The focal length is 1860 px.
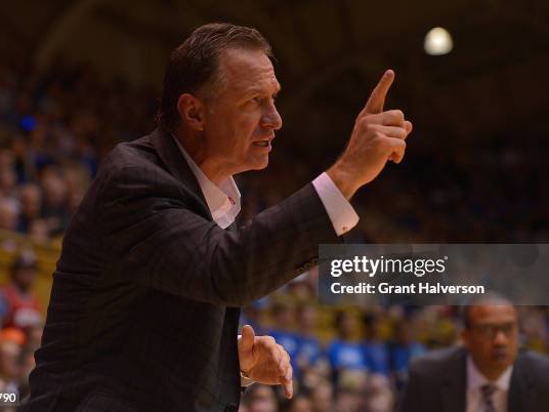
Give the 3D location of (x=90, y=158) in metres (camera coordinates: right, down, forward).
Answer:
(-1.30, -0.34, 13.16)

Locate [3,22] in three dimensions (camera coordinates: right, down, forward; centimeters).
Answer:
(-304, -206, 2079)

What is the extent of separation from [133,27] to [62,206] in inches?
413

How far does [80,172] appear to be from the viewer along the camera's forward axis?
12765 mm

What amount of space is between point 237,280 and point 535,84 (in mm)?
20217

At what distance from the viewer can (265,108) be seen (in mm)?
2873

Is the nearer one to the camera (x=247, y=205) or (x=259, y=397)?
(x=247, y=205)

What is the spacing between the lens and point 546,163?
2165 centimetres

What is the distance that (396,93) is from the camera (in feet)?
16.6

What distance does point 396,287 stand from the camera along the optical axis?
4.29 meters

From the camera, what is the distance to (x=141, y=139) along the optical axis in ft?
9.45

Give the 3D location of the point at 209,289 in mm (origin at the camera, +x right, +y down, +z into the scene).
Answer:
(-84, 107, 2384)

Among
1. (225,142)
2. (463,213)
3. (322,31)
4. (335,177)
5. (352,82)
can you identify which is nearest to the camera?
(335,177)

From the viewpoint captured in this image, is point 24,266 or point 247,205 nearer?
point 247,205

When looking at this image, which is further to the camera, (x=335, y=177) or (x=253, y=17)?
(x=253, y=17)

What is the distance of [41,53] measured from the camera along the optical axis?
20.8 meters

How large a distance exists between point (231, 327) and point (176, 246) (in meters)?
0.48

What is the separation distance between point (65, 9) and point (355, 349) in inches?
594

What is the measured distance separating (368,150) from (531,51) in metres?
19.9

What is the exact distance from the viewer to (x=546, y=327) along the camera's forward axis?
15.8 feet

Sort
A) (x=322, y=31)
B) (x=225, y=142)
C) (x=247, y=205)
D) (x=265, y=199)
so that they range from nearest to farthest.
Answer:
(x=225, y=142), (x=247, y=205), (x=265, y=199), (x=322, y=31)

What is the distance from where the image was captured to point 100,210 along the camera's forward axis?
2614 millimetres

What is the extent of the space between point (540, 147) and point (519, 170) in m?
2.51
